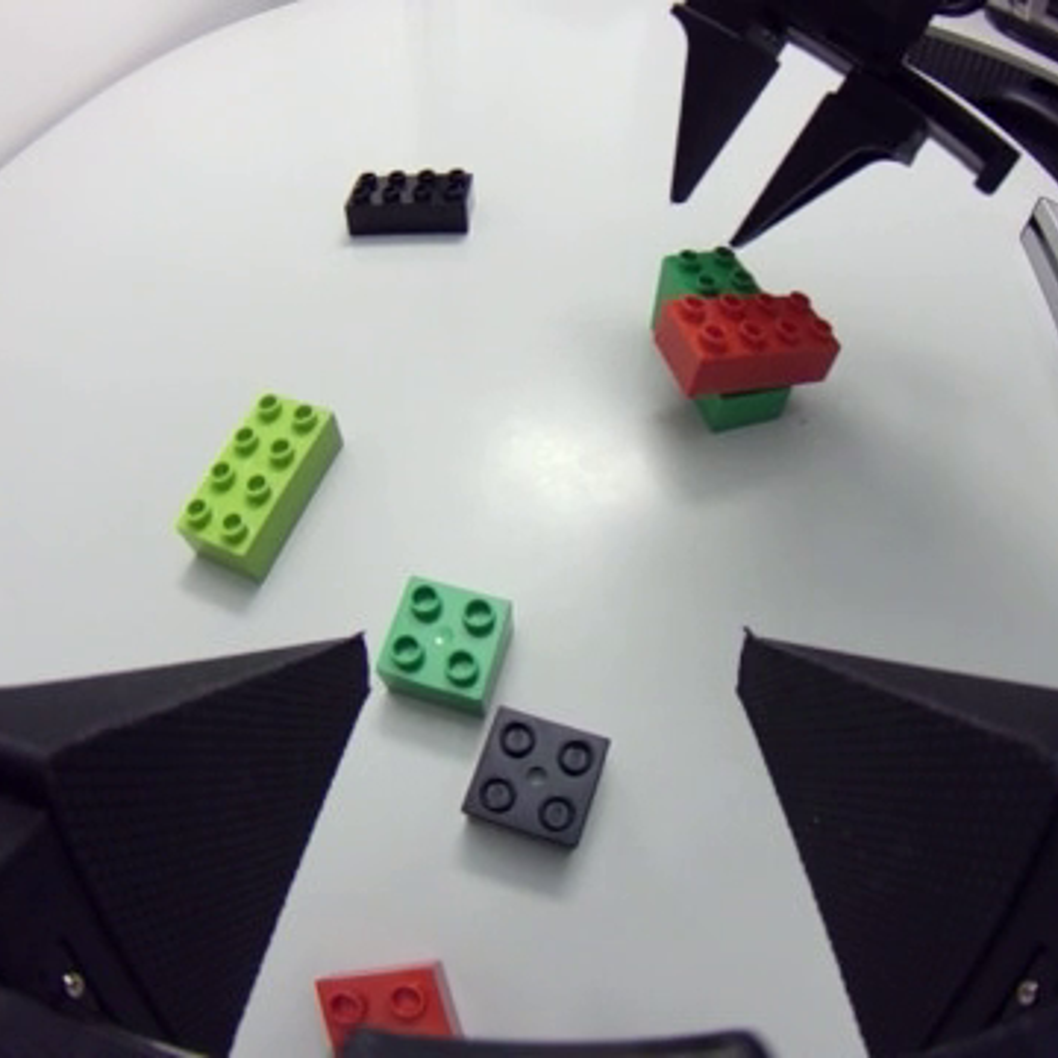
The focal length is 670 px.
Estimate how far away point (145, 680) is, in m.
0.067
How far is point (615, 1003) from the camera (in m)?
0.139
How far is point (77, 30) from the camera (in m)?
0.454
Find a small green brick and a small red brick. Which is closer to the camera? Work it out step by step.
Small green brick: pixel (445, 639), depth ≈ 18.1 cm
Small red brick: pixel (383, 1009), depth ≈ 12.2 cm
Compare the depths: 12.2 < 18.1
Closer to the camera: small red brick
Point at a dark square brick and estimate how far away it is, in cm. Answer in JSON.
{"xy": [539, 777], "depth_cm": 16.1}
